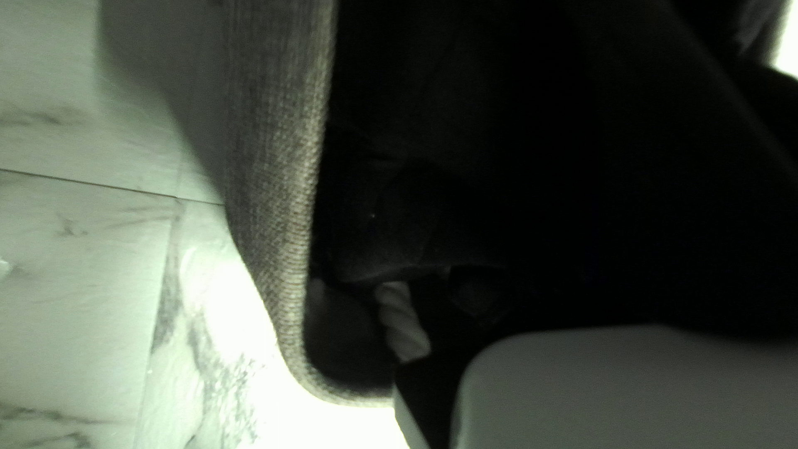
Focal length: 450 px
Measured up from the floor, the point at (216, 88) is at 0 mm.
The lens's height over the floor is 235 mm.
